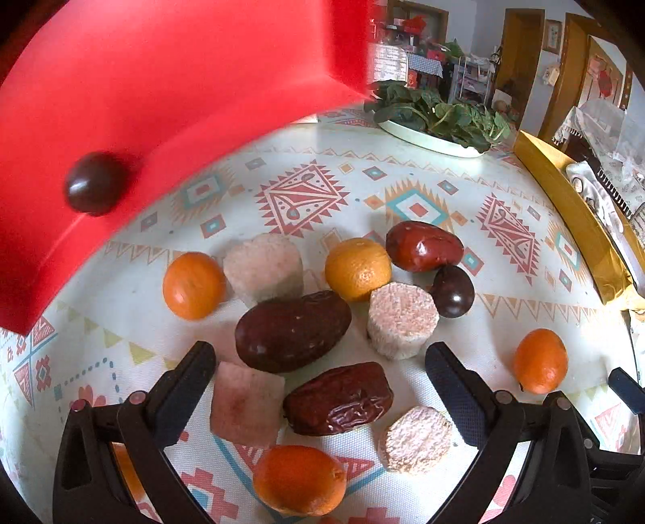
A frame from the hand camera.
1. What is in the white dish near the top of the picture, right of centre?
Green leaves
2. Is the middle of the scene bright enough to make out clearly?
Yes, the middle of the scene is brightly lit and clear.
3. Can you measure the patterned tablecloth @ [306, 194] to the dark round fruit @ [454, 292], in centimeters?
Best guess: 12.9cm.
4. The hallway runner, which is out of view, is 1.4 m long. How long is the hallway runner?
The hallway runner is 1.4 m long.
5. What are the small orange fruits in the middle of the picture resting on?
A patterned tablecloth
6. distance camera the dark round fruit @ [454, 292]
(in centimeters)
The depth is 11.1cm.
